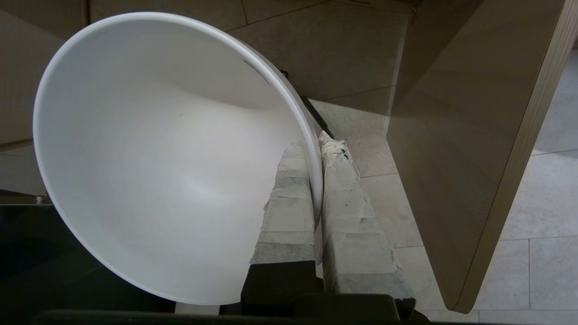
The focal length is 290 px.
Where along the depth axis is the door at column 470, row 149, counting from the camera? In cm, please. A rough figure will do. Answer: 32
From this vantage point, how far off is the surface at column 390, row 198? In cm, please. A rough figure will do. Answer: 121
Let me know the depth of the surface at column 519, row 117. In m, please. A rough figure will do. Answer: 0.24
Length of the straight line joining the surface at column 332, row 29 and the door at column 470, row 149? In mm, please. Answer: 891
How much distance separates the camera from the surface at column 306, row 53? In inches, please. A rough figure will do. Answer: 44
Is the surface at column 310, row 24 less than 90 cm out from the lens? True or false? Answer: false
